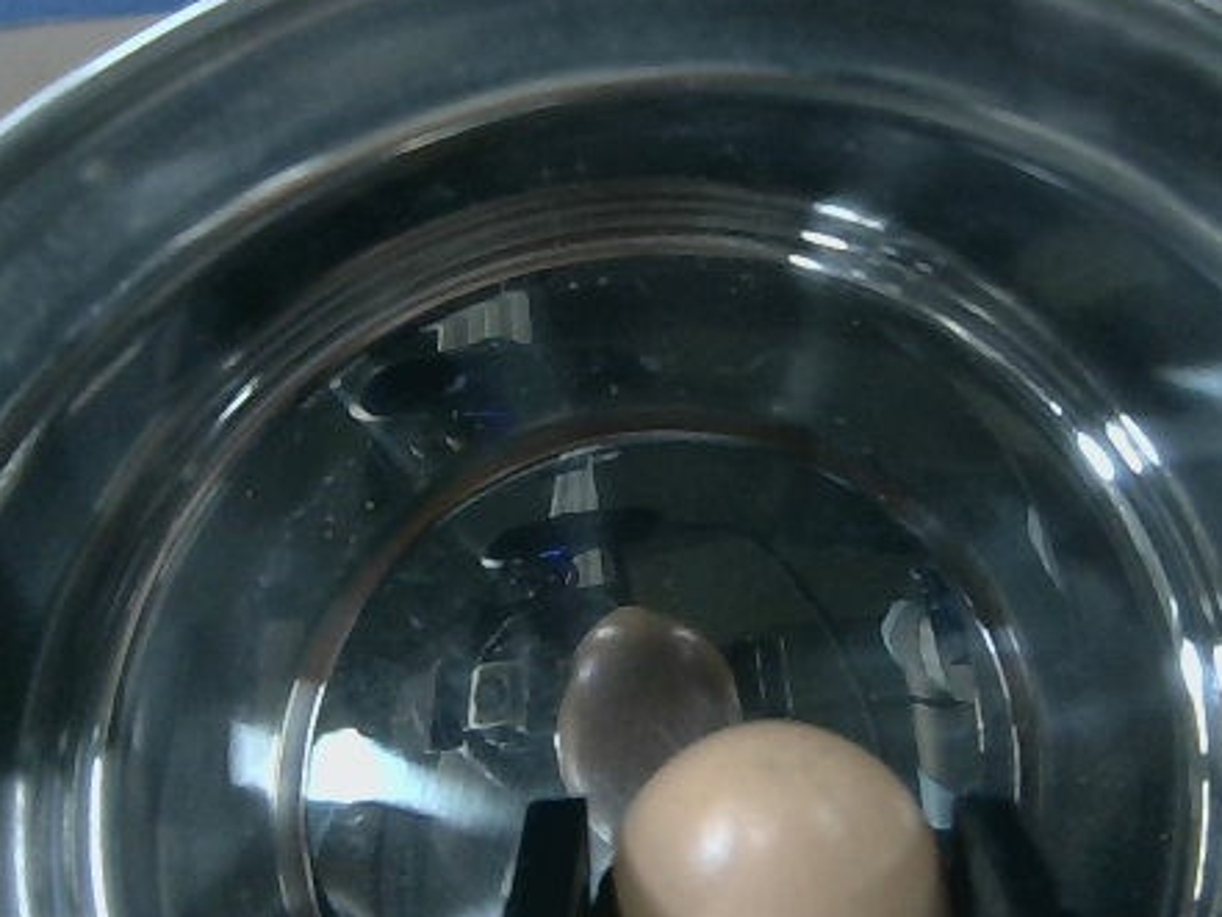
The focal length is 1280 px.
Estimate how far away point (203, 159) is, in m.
0.15
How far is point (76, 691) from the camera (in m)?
0.18
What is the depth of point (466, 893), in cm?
21.3
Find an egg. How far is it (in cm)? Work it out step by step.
Pixel: (782, 910)
Edges: (613, 897), (946, 897)
Apparent size = 946 − 613 = 333 px
Real size ≈ 3.8 cm
Depth = focal length × real size ÷ apparent size = 1280 × 3.8 ÷ 333 = 14.6 cm
